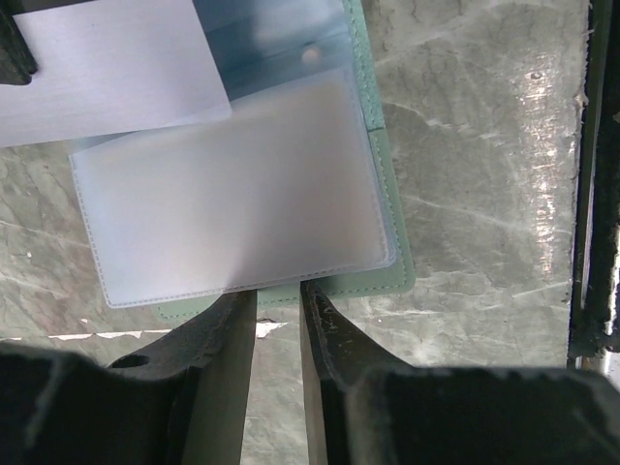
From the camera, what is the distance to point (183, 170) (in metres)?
0.12

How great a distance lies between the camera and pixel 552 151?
0.12m

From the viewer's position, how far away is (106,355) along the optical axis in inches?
7.49

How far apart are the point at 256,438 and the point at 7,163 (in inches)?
6.29

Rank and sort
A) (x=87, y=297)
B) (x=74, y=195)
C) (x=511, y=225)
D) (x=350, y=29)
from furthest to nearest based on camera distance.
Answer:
(x=87, y=297), (x=74, y=195), (x=511, y=225), (x=350, y=29)

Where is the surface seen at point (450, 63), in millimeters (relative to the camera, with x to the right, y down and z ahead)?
(39, -47, 117)

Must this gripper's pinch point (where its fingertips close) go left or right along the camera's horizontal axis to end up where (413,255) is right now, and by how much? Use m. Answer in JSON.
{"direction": "right", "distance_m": 0.046}

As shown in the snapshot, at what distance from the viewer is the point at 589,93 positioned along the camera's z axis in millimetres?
115

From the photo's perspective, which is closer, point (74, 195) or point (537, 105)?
point (537, 105)

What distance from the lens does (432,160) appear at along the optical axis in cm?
12.9

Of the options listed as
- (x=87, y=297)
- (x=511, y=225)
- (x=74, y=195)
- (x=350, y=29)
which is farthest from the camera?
(x=87, y=297)

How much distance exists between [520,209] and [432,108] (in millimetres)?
42

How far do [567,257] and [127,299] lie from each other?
0.460 ft

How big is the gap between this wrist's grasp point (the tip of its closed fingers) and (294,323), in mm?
24

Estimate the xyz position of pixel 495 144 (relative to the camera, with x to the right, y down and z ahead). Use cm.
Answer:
(5.4, -2.6, 12.4)

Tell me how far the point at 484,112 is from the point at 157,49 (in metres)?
0.09

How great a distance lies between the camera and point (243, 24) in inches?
4.39

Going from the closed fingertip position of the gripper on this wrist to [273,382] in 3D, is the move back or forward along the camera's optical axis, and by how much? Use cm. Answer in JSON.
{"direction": "forward", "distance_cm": 3.1}

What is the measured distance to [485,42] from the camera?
0.11m

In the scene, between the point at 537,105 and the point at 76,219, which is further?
the point at 76,219

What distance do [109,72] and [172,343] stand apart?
0.219 feet

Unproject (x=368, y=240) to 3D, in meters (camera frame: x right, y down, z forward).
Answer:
(0.017, 0.002, 0.121)

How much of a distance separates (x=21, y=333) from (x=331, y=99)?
0.19 m

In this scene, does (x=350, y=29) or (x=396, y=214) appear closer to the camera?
(x=350, y=29)

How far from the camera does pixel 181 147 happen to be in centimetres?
11.8

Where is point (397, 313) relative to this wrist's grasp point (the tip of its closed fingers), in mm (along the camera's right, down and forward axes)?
(44, 11, 6)

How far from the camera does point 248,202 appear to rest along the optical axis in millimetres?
120
